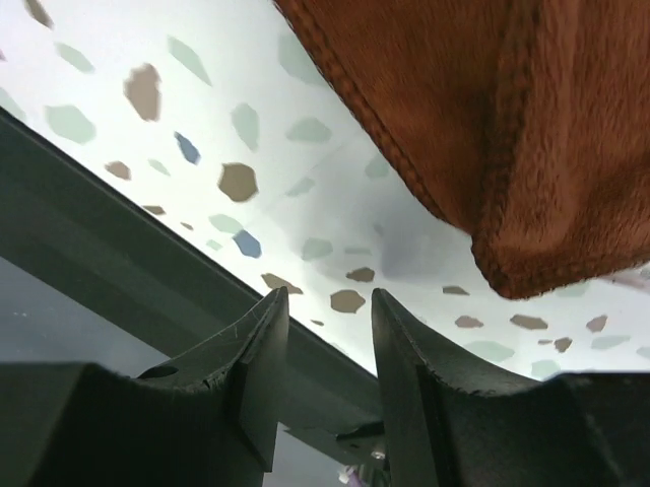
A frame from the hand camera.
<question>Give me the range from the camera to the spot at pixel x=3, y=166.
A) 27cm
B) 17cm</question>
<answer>B)</answer>
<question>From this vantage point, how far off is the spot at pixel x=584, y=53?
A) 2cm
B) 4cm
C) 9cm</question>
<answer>C)</answer>
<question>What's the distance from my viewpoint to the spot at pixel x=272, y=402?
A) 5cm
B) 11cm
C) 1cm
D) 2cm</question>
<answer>B)</answer>
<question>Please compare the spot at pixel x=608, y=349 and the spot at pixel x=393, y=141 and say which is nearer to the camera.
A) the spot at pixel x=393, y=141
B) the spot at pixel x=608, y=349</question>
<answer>A)</answer>
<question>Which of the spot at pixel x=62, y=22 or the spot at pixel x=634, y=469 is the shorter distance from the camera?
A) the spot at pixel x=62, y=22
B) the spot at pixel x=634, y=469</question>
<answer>B)</answer>
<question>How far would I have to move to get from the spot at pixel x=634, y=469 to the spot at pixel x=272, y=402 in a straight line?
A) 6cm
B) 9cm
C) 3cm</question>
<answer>B)</answer>
